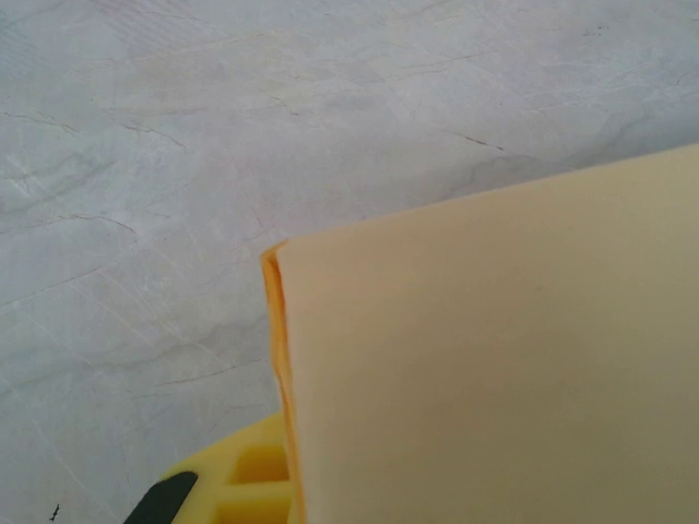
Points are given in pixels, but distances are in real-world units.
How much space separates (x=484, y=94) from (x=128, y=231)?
179mm

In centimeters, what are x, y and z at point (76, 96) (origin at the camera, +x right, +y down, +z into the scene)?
(-17.1, -10.7, 27.2)

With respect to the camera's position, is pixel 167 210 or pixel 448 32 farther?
pixel 448 32

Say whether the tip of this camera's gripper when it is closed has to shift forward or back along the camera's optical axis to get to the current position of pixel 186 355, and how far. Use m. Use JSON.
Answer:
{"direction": "forward", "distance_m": 0.070}

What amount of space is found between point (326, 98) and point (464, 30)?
0.083 m

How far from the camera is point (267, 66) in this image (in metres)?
0.246

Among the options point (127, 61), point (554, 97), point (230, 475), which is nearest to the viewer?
point (230, 475)

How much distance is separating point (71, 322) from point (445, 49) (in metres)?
0.220

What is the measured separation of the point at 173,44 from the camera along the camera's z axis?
0.280 metres

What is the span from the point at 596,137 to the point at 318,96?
0.431ft

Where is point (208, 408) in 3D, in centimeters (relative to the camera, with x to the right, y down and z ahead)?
(-4.8, 5.1, 15.0)

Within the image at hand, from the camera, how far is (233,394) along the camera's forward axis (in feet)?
0.495

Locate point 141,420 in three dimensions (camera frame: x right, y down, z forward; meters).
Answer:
(-0.073, 0.057, 0.153)

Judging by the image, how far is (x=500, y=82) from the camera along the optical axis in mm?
201

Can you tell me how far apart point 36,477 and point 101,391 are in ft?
0.110

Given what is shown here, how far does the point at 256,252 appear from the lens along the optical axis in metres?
0.180

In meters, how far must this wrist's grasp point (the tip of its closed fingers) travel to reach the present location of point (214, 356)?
0.083

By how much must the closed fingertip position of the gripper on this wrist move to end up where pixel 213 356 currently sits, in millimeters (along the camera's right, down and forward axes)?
(-49, 0, 67)

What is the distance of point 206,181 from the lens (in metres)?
0.208

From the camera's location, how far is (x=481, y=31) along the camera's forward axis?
222mm

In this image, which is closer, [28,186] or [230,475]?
[230,475]

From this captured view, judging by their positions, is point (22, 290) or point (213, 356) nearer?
point (213, 356)

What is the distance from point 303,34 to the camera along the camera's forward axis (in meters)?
0.254

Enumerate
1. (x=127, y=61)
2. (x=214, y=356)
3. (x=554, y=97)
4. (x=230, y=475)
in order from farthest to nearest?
(x=127, y=61)
(x=554, y=97)
(x=214, y=356)
(x=230, y=475)

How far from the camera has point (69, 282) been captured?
0.635ft

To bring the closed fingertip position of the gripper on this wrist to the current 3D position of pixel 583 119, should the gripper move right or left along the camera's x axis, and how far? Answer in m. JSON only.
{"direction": "right", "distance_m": 0.101}
